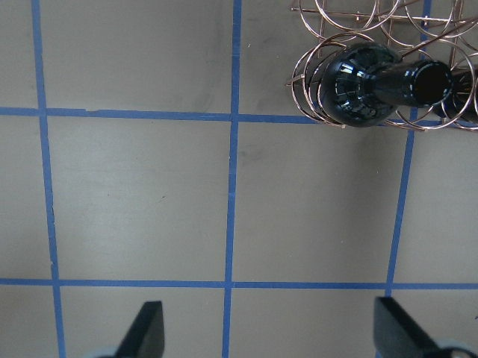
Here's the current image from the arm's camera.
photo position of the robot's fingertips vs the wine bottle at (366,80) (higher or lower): lower
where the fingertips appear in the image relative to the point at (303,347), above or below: above
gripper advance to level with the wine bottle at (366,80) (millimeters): 117
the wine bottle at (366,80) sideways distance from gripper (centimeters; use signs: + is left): -8.4
